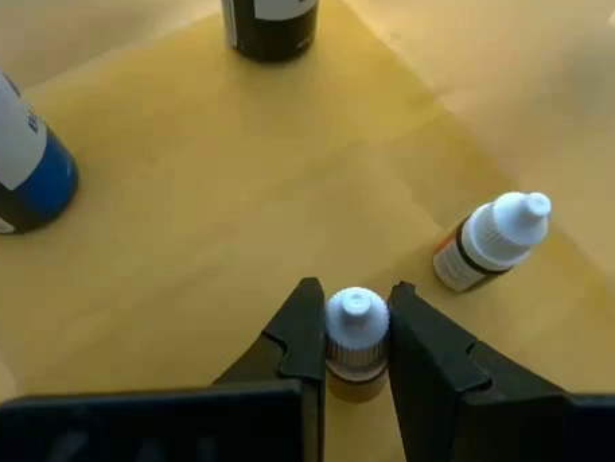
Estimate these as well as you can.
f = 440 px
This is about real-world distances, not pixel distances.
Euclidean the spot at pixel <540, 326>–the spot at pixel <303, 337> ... 103 millimeters.
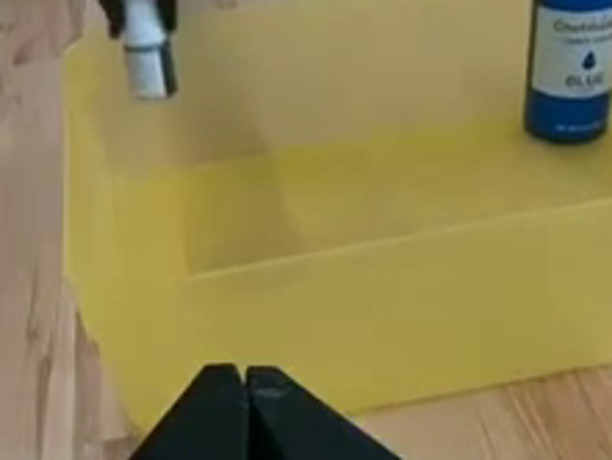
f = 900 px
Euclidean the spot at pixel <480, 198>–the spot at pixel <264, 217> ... 87 millimeters.
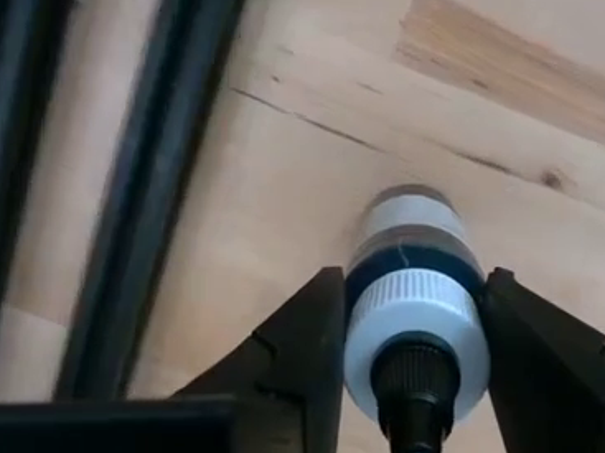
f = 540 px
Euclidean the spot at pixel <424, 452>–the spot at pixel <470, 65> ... 141 millimeters.
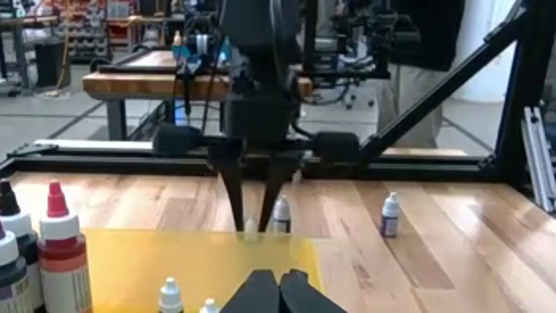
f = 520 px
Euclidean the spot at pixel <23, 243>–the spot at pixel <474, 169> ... 651 millimeters.
